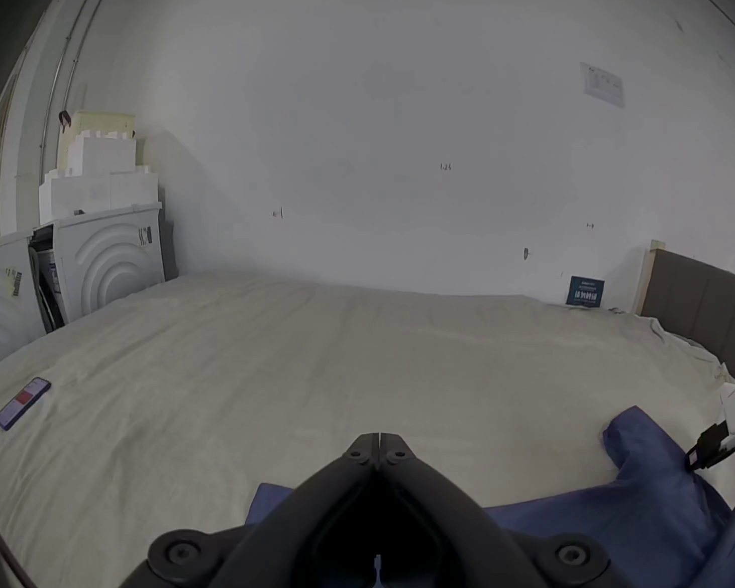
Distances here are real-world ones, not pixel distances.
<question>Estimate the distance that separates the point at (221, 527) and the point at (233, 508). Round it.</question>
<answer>Around 1 inch.</answer>
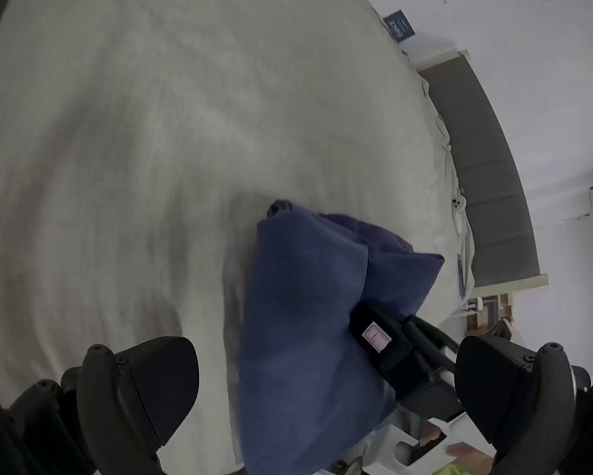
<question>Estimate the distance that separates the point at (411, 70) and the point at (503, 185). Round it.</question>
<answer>Around 24 inches.</answer>
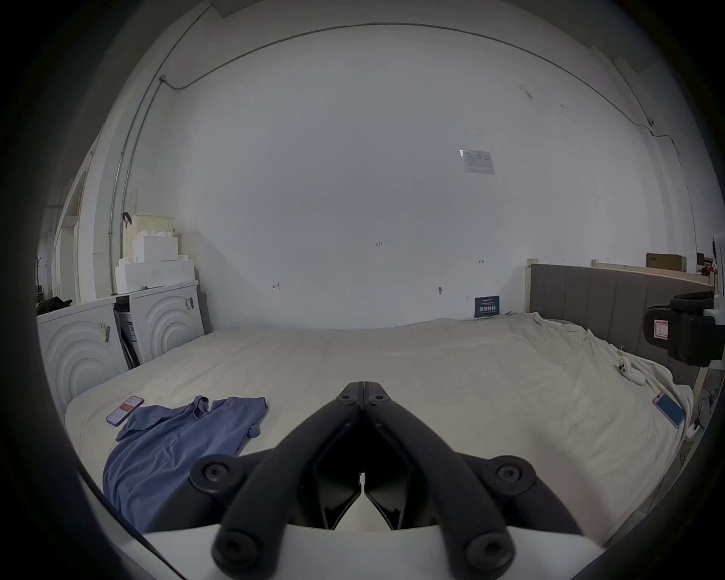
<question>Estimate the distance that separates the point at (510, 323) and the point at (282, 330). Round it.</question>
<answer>Around 49 inches.</answer>
